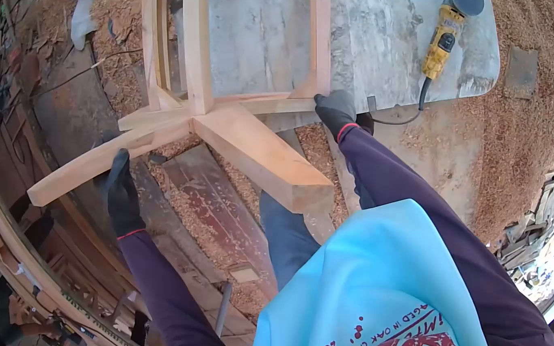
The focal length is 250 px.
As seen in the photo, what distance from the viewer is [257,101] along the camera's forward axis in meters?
0.589

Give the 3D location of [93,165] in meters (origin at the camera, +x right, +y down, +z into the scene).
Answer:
(-0.310, -0.016, 0.337)

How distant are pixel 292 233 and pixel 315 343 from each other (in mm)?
470

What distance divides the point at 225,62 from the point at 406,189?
0.539m

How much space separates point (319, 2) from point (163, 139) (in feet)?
1.438

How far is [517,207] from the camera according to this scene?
1146 millimetres

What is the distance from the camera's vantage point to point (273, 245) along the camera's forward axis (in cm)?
63.5

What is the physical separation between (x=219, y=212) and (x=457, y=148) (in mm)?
1277

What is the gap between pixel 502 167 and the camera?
95.8cm

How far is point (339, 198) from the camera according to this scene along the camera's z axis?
1.252 m

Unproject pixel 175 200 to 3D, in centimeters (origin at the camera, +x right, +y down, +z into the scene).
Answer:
(-55.8, 14.8, 128.7)

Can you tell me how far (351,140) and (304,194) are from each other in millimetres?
240

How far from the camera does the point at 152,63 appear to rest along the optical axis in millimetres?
542

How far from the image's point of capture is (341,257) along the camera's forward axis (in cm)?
22.2

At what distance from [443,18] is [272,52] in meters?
0.448

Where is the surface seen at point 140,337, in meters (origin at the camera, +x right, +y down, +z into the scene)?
(-1.396, 1.579, 1.780)

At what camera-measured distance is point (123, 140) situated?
0.371 m

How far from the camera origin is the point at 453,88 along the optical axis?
21.23 inches
